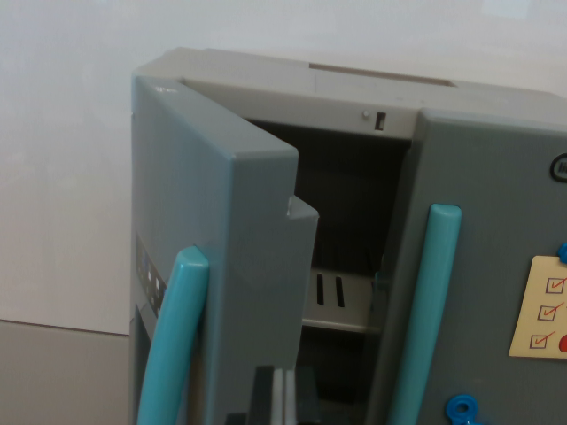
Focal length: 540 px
Between the spot at pixel (536,186) and the teal handle @ (173,345), what's closest to the camera?
=> teal handle @ (173,345)
How far away from the viewer does the spot at pixel (359,374) sit? Report lengths in centimeters. Leave out the unit.
=> 44.4
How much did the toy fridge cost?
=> I can't tell its price from the photo.
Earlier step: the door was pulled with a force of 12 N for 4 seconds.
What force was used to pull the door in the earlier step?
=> The door was pulled with a force of 12 N.
Which is nearer in depth, the grey toy fridge @ (354,88) or the inner shelf @ (341,305)?
=> grey toy fridge
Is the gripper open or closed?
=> It looks closed.
How far off is the inner shelf @ (341,305) from the grey toy fridge @ (354,88)? Report lengths in centimeters. Leave out the unit.
=> 18.3
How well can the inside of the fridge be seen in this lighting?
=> The inside is dark and shadowed, so little detail shows beyond the shelf.
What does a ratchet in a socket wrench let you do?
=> It lets you keep turning a fastener one way by swinging the handle back and forth without lifting the wrench off.
